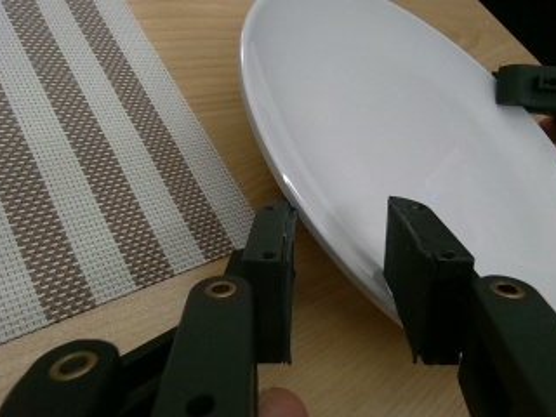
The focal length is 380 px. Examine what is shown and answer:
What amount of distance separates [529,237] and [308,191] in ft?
0.503

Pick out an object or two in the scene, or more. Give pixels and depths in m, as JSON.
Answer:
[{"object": "top plate", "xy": [409, 112], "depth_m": 0.199}, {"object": "brown-and-white striped placemat", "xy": [52, 157], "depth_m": 0.127}]

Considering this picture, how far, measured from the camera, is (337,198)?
139 millimetres

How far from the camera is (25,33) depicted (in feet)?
0.490

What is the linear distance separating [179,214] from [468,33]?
38.8cm

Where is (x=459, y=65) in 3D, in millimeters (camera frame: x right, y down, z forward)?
(112, -88, 223)

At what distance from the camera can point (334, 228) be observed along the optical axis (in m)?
0.103

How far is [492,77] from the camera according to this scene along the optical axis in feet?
0.739

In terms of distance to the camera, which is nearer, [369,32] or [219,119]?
[219,119]

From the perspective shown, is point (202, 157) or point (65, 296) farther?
point (202, 157)

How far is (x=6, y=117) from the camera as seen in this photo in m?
0.128

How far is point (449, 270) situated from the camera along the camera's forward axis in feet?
0.228

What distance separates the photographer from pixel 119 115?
0.146 m

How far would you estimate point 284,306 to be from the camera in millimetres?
77

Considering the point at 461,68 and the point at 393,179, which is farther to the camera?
the point at 461,68

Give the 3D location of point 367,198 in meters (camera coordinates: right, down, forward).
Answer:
(0.038, -0.004, 0.158)

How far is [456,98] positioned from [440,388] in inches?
6.49

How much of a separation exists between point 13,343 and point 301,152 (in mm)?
98
